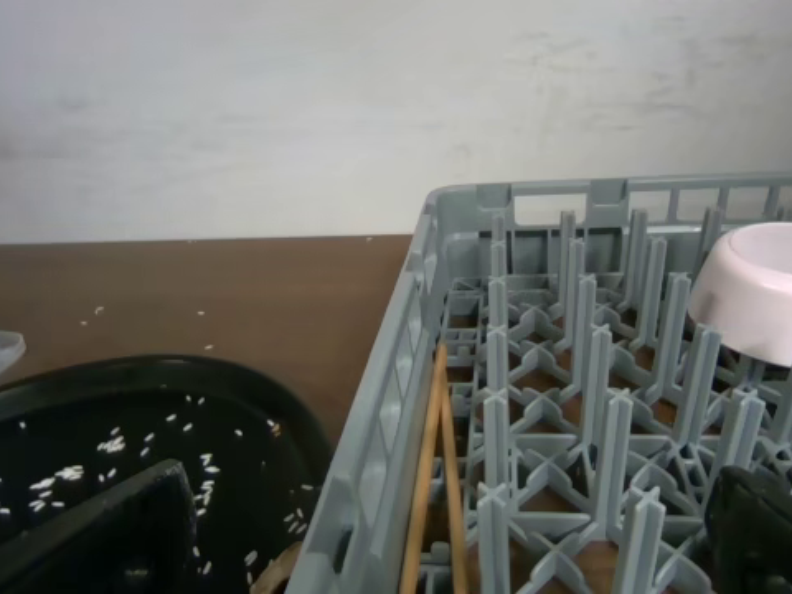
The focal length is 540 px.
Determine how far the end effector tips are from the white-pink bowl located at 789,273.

29.0 centimeters

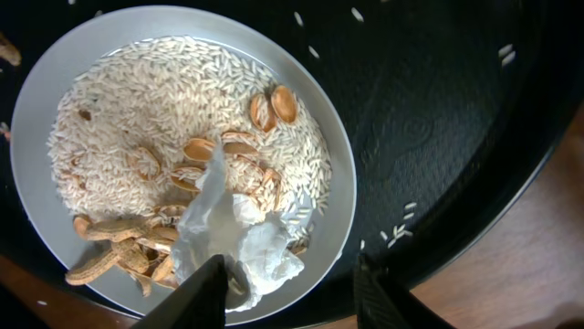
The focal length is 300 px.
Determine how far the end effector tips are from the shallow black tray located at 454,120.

12.7 centimeters

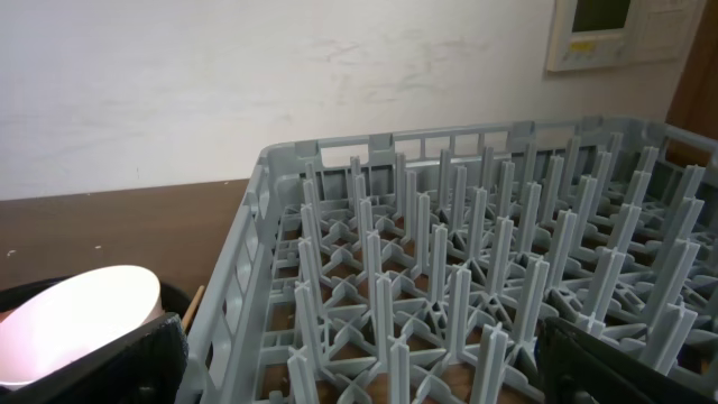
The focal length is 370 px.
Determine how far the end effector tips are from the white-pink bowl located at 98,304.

34.4 centimeters

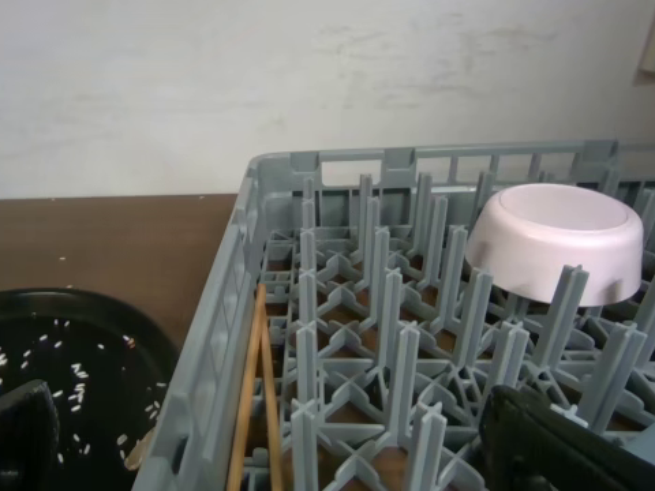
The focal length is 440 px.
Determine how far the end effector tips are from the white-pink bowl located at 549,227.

28.7 centimeters

